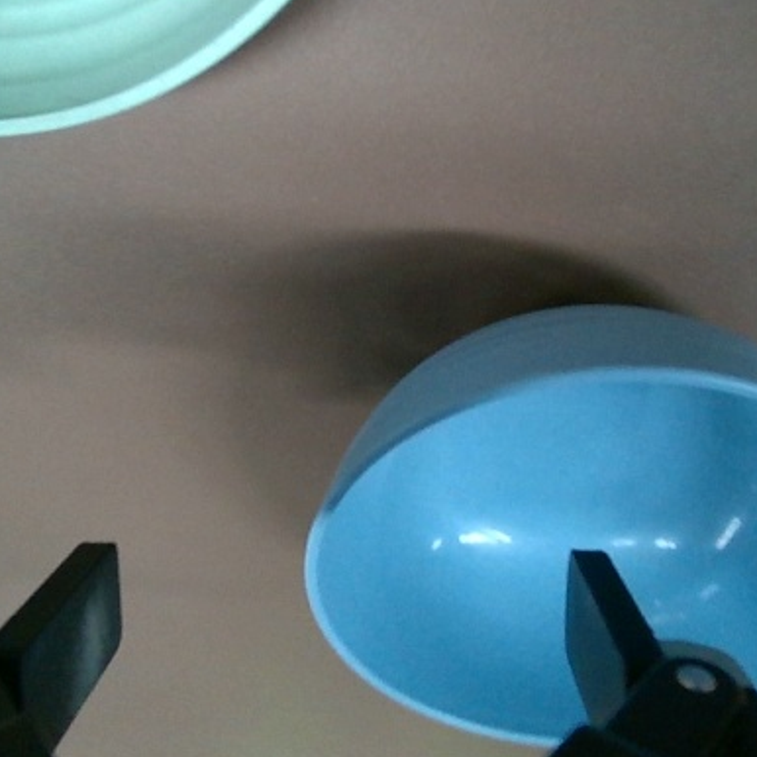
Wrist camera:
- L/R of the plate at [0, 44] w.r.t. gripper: Left.
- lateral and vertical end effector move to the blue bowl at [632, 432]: Right by 0.076 m; up by 0.023 m.
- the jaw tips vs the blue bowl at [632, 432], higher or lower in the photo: Lower.
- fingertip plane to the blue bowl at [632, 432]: 0.045 m.
